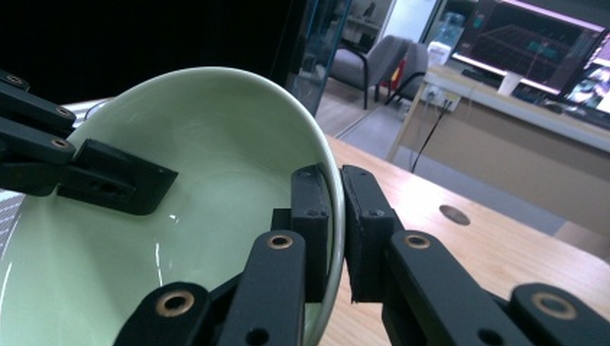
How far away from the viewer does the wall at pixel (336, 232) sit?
3.1 in
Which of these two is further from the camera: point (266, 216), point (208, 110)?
point (266, 216)
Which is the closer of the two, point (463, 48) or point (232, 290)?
point (232, 290)
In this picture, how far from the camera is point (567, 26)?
72.5 in
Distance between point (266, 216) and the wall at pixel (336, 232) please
2.8 in
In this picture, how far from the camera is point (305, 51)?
63.6 in
